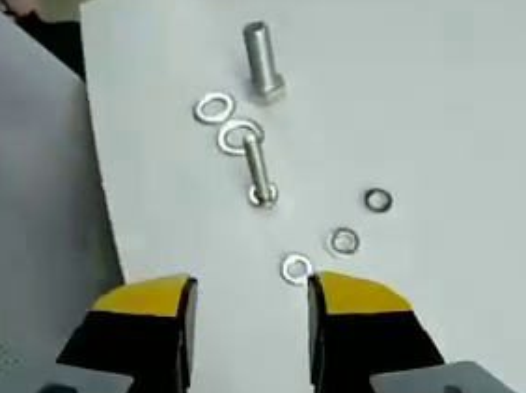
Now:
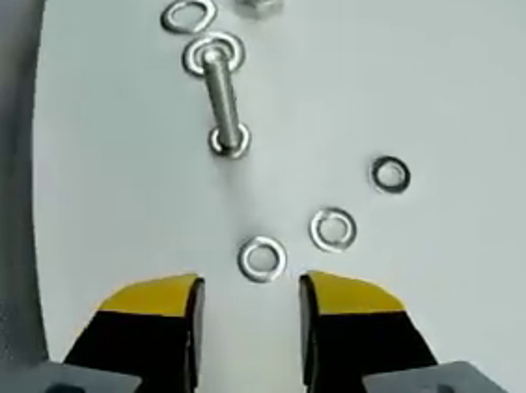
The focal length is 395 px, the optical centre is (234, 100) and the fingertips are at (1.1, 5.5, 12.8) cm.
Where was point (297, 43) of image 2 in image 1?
[302, 119]
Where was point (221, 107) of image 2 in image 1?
[256, 171]
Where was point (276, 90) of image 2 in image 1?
[292, 157]
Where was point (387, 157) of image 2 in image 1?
[374, 188]
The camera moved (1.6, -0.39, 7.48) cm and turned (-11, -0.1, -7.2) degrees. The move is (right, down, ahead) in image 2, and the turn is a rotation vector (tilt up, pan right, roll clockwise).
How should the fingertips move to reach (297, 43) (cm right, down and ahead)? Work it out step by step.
In image 1: (302, 119)
Lens distortion: small
Without the rotation = (302, 119) rotated by (11, 0.1, 7.2) degrees = (305, 51)
Disparity in x = 305 - 297 = 8 px, too small to triangulate
Depth by eye ≈ 22.1 cm
Right of the camera = (x - centre x) · depth / focal length = (297 - 234) · 22.1 / 395 = 3.5 cm
Down from the camera = (y - centre y) · depth / focal length = (43 - 100) · 22.1 / 395 = -3.2 cm
From the fingertips = (right, down, depth) - fingertips = (3.5, -3.2, 22.1) - (1.1, 5.5, 12.8) = (2.4, -8.7, 9.3) cm
Between the fingers? no
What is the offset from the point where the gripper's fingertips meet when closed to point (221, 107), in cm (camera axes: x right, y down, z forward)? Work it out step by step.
In image 1: (256, 171)
Lens distortion: small
Without the rotation = (256, 171) rotated by (11, 0.1, 7.2) degrees = (252, 97)
Disparity in x = 252 - 221 = 31 px
Pixels from centre = 252 - 234 = 18 px
Depth = (focal length · move right - pixels from centre · move ahead) / disparity = (395 · 1.6 - 18 · 7.48) / 31 = (632 - 134.64) / 31 = 497.36 / 31 = 16.0 cm
Right of the camera = (x - centre x) · depth / focal length = (221 - 234) · 16.0 / 395 = -0.5 cm
Down from the camera = (y - centre y) · depth / focal length = (107 - 100) · 16.0 / 395 = 0.3 cm
From the fingertips = (right, down, depth) - fingertips = (-0.5, 0.3, 16.0) - (1.1, 5.5, 12.8) = (-1.6, -5.2, 3.2) cm
Between the fingers? no
